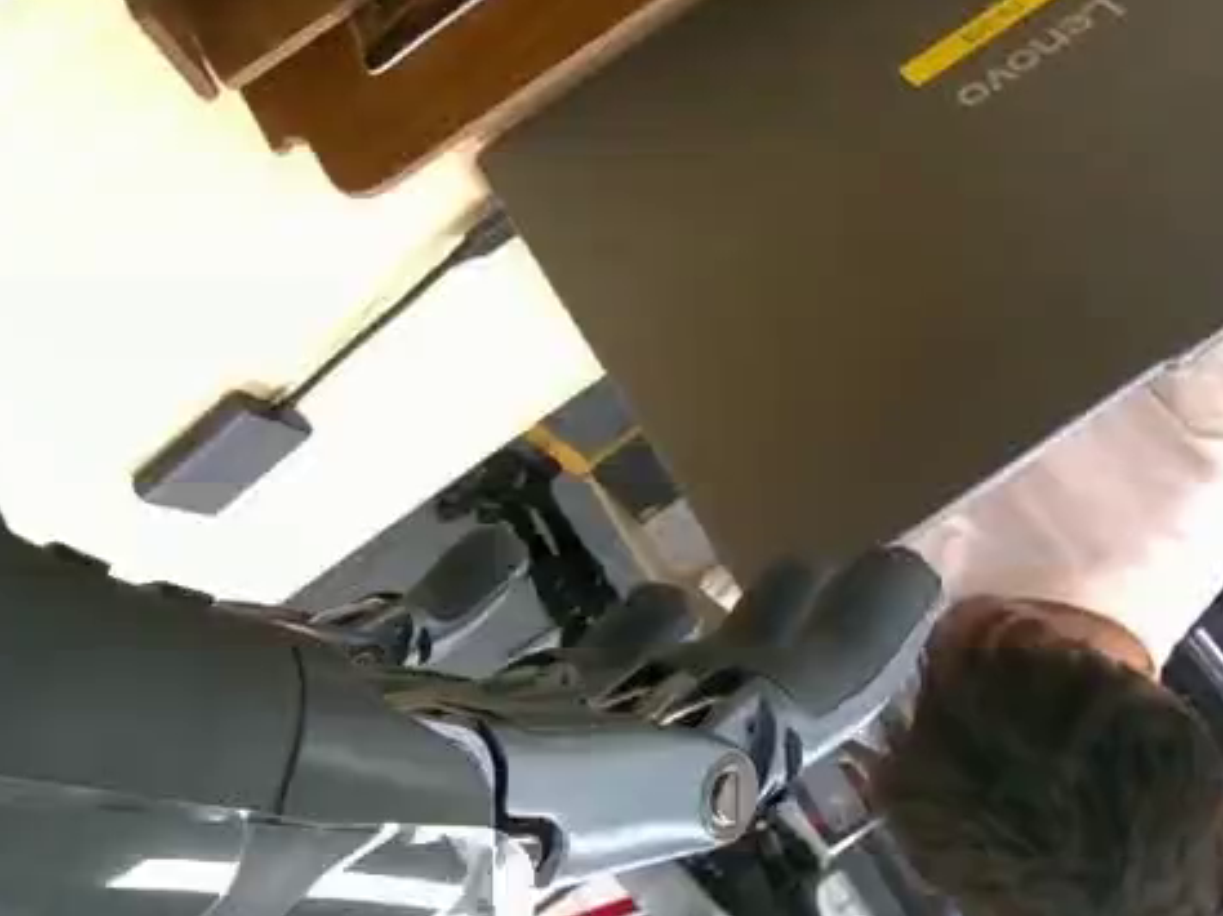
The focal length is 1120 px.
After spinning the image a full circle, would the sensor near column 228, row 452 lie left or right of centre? left
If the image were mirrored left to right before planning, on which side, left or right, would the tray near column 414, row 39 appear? right
